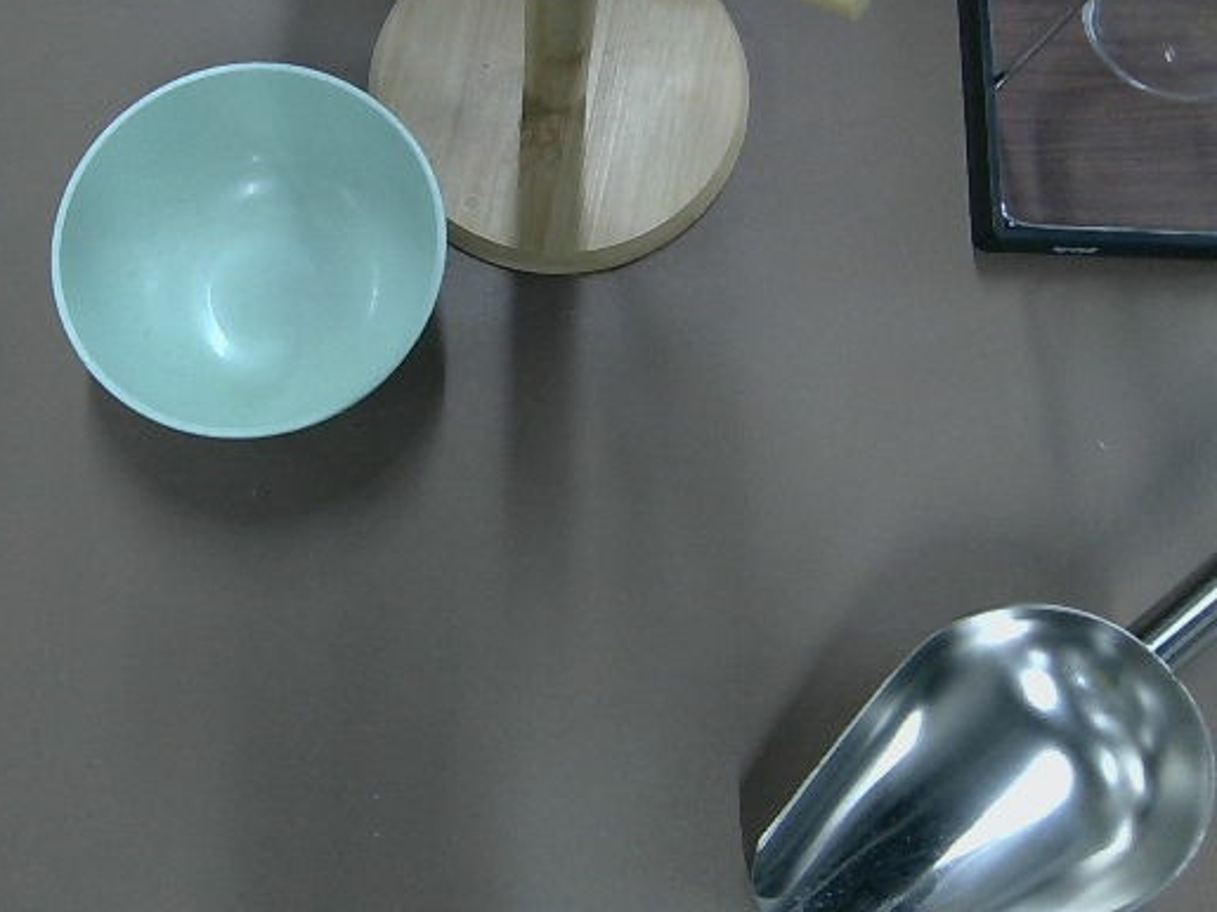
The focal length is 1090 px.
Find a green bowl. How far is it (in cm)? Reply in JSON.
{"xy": [251, 246], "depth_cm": 42.5}
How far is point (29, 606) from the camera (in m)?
0.40
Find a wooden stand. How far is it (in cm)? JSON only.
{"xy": [565, 86], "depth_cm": 40.7}
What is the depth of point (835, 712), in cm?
38.6
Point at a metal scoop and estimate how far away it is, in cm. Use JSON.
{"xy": [993, 769], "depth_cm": 36.0}
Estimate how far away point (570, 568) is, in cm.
40.0
